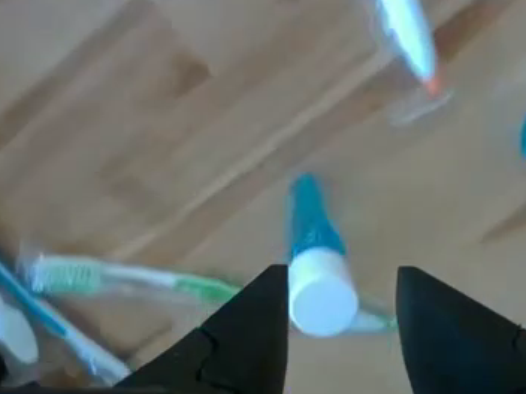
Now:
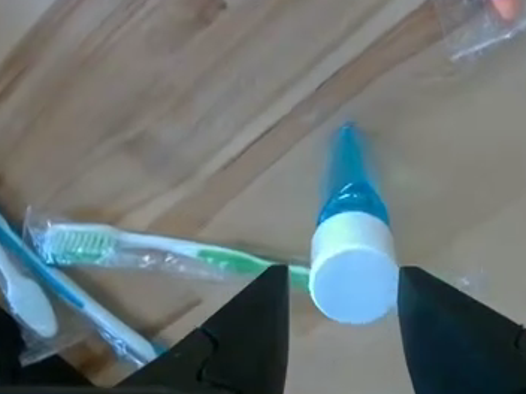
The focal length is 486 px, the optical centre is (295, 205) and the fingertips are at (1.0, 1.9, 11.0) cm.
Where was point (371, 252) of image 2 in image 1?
[341, 279]
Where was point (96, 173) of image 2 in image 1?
[84, 212]
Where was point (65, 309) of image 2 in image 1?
[46, 337]
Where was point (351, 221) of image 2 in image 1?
[321, 254]
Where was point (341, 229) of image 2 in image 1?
[313, 261]
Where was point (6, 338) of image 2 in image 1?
out of view
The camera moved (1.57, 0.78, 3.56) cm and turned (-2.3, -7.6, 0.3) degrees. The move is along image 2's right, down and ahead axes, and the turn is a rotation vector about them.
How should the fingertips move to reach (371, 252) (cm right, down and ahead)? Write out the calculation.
Same point in image 1: (341, 279)
Lens distortion: small
With the camera's turn undone = (341, 279) rotated by (2.3, 7.6, -0.3) degrees = (407, 260)
Parallax in x = 407 - 371 = 36 px
Pixels from centre = 407 - 295 = 112 px
Depth = (focal length × move right - pixels from centre × move ahead) / parallax = (486 × 1.57 - 112 × 3.56) / 36 = (763.02 - 398.72) / 36 = 364.3 / 36 = 10.1 cm
Right of the camera = (x - centre x) × depth / focal length = (371 - 295) × 10.1 / 486 = 1.6 cm
Down from the camera = (y - centre y) × depth / focal length = (252 - 205) × 10.1 / 486 = 1.0 cm
Offset = (right, down, depth) - fingertips = (1.6, 1.0, 10.1) - (1.0, 1.9, 11.0) = (0.6, -0.9, -0.9) cm
Would closing now pinch that exact spot? maybe
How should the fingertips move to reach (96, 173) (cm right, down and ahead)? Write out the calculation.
Same point in image 1: (84, 212)
Lens distortion: small
With the camera's turn undone = (84, 212) rotated by (2.3, 7.6, -0.3) degrees = (157, 193)
Parallax in x = 157 - 96 = 61 px
Pixels from centre = 157 - 295 = -138 px
Depth = (focal length × move right - pixels from centre × move ahead) / parallax = (486 × 1.57 - (-138) × 3.56) / 61 = (763.02 - (-491.28)) / 61 = 1254.3 / 61 = 20.6 cm
Right of the camera = (x - centre x) × depth / focal length = (96 - 295) × 20.6 / 486 = -8.4 cm
Down from the camera = (y - centre y) × depth / focal length = (173 - 205) × 20.6 / 486 = -1.4 cm
Offset = (right, down, depth) - fingertips = (-8.4, -1.4, 20.6) - (1.0, 1.9, 11.0) = (-9.4, -3.3, 9.6) cm
Would closing now pinch that exact spot? no
